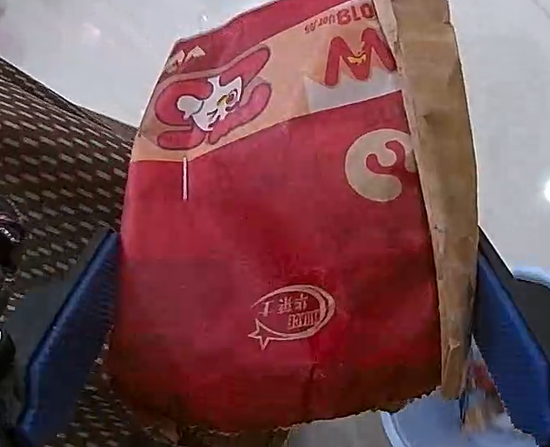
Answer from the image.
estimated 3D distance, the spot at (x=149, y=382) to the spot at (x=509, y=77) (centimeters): 95.7
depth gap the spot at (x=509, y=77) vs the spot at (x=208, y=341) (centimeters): 78.0
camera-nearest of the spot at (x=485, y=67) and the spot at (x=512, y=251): spot at (x=512, y=251)
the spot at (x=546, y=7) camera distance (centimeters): 88.4
